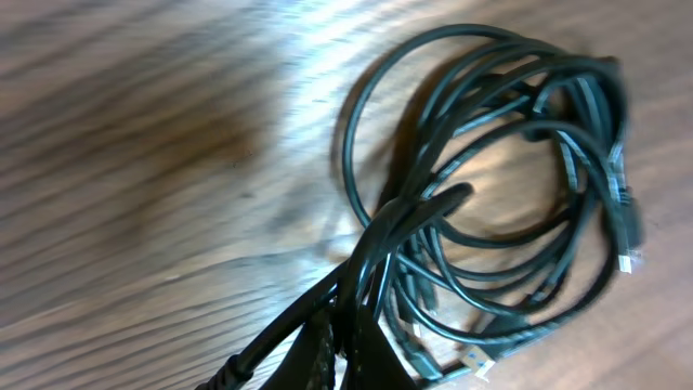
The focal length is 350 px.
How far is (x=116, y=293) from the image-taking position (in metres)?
0.128

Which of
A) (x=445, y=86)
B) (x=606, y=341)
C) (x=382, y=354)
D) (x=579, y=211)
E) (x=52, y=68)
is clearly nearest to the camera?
(x=382, y=354)

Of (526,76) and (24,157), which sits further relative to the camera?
(526,76)

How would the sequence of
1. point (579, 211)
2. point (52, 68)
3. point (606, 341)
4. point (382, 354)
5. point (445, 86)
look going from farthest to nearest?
point (606, 341) > point (579, 211) > point (445, 86) > point (52, 68) > point (382, 354)

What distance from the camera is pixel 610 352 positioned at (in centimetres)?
22.7

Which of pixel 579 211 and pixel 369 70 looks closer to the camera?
pixel 369 70

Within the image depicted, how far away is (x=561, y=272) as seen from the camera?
181mm

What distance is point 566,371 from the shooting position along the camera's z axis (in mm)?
220

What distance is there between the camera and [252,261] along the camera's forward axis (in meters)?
0.139

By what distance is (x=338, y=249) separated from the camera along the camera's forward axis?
0.148 m

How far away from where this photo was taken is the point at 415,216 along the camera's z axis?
0.394ft

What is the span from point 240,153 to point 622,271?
21.9 cm

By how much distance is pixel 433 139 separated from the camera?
0.443 feet

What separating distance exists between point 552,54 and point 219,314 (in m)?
0.174

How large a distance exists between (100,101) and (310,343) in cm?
10.0

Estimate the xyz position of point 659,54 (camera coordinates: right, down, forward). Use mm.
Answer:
(148, -67, 165)

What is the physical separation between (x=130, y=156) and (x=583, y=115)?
0.599ft

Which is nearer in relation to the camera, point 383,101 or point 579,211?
point 383,101

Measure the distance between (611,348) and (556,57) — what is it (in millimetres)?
197

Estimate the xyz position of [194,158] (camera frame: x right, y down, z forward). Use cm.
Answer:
(-5.3, -1.3, 12.2)

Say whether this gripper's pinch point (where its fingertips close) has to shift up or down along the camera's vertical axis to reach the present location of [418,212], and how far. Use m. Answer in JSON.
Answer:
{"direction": "up", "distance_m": 0.028}

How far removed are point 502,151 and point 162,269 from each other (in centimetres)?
14.8

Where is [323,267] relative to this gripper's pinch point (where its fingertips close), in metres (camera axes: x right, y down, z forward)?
(-0.009, -0.004, 0.053)

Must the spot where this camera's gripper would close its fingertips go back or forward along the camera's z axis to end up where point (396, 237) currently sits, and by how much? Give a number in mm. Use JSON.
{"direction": "forward", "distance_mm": 18}

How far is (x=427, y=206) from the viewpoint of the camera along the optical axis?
0.125 meters

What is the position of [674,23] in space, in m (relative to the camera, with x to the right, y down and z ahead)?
(0.151, -0.080, 0.162)

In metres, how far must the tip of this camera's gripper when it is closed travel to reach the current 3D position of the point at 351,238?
0.055
